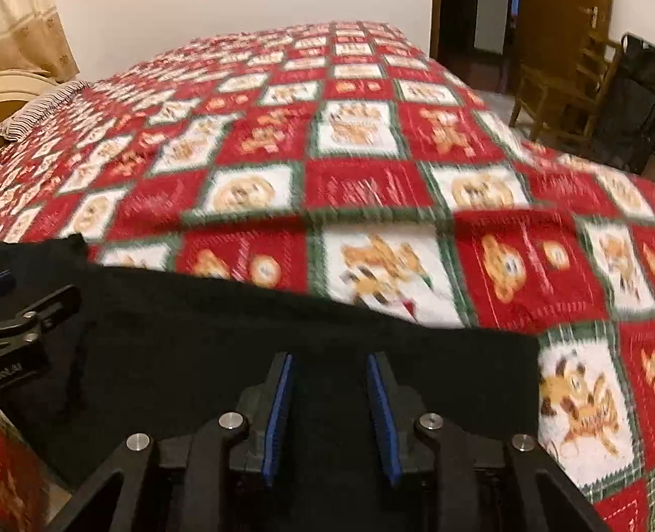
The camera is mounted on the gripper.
How far off is point (419, 241) from whoever took this picture, in inches?
7.8 in
closer to camera: point (454, 334) or point (176, 417)?
Point (176, 417)
Tell me how much more distant point (151, 150) is than point (518, 237). Give it in inches.
6.1 in
Find the depth of point (349, 95). Give it in inches.
14.6 in
What distance separates point (249, 227) from the camera, in inches?
8.5 in
